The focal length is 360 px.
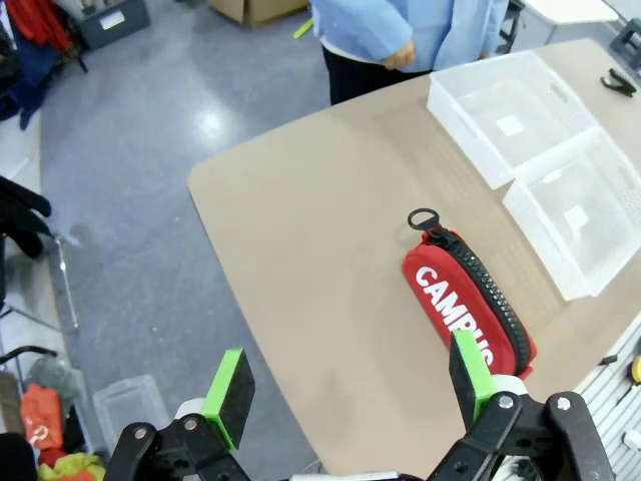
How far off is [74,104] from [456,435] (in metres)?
2.514

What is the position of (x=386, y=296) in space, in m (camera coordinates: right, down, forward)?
(0.084, 0.066, 0.477)

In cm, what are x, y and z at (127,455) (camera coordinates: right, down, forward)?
(-5.7, 6.0, 8.2)

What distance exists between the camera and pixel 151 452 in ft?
0.290

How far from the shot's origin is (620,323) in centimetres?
46.3

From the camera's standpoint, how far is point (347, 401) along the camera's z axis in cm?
42.6

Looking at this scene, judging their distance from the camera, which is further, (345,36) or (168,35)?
(168,35)

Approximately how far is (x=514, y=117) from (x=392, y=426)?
581 millimetres

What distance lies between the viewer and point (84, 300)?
4.411 feet

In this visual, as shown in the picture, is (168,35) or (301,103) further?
(168,35)

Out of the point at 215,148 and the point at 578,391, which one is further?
the point at 215,148

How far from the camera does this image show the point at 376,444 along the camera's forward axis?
40.5cm

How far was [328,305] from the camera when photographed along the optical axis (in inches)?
18.54

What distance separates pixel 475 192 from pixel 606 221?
0.287m

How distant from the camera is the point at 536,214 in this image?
0.459 m

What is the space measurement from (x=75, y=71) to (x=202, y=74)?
3.589ft

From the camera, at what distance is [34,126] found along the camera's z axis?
175.0 cm

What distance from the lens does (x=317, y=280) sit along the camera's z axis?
0.483 m

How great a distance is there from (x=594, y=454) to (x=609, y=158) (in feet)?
2.308

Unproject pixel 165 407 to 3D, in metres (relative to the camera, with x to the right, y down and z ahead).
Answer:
(-0.594, 0.607, 1.194)

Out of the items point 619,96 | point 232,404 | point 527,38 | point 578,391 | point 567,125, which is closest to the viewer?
point 232,404

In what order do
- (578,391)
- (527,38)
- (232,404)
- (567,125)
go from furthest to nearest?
(527,38), (567,125), (578,391), (232,404)

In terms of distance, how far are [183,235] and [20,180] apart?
1230 mm
